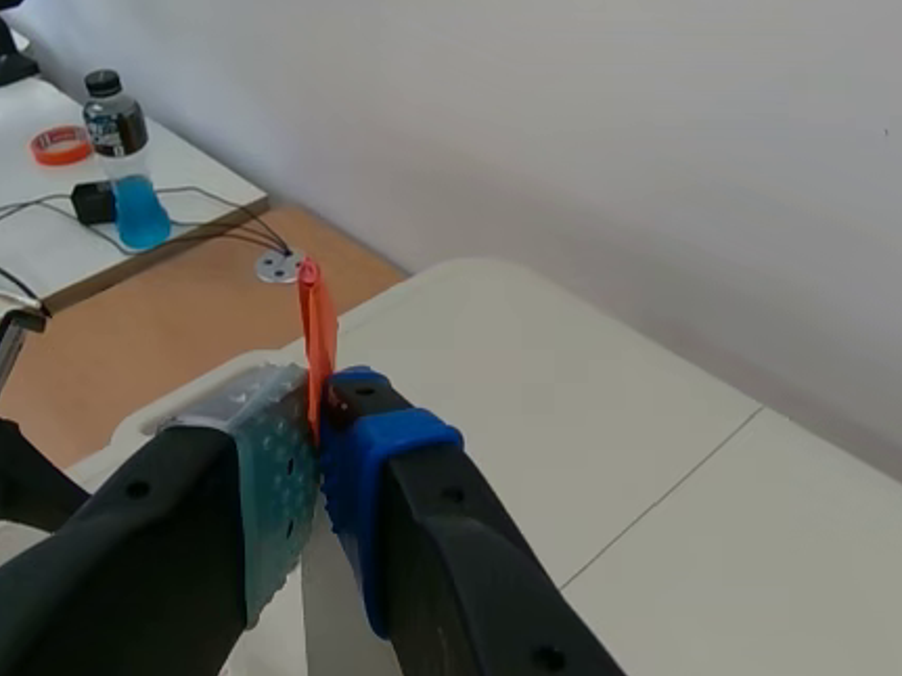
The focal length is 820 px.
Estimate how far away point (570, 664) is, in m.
0.07
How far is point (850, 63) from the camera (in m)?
0.53
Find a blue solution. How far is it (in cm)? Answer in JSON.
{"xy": [143, 220], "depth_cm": 106.7}
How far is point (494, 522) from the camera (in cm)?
8.8
